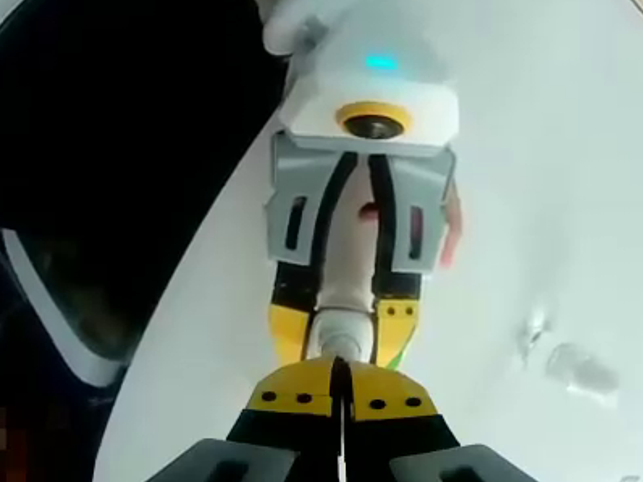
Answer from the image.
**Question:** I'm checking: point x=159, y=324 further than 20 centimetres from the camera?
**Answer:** Yes.

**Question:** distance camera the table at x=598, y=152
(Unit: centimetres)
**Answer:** 22.2 centimetres.

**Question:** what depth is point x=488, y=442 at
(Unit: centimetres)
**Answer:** 22.7 centimetres.

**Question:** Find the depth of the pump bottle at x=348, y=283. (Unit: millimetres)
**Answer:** 236 millimetres.

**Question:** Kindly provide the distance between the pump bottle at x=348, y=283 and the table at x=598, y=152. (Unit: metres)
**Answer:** 0.247 metres.

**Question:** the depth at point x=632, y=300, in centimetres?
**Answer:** 22.4 centimetres.

